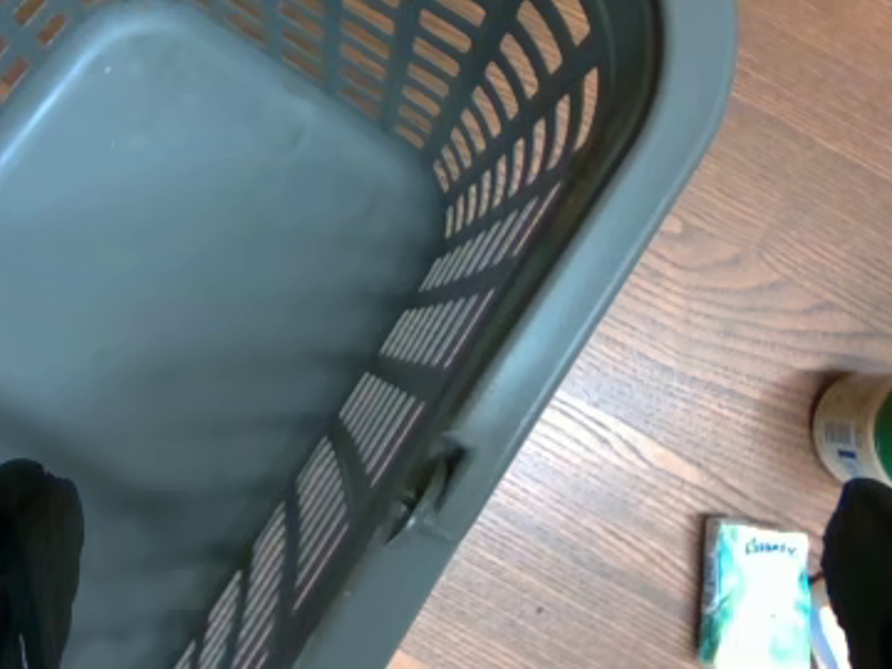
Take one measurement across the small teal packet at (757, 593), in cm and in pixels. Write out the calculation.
Actual span ≈ 5.3 cm
Edges: (704, 593), (808, 593)
Span in the image = 808 - 704 = 104 px
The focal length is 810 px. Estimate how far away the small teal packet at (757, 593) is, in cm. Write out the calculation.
Depth = focal length × actual span / span in the image = 810 × 5.3 / 104 = 41.3 cm
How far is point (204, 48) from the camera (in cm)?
44.0
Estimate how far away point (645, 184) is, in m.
0.18
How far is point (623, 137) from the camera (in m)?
0.19
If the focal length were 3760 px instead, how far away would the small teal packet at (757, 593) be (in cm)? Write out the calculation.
Depth = focal length × actual span / span in the image = 3760 × 5.3 / 104 = 191.6 cm
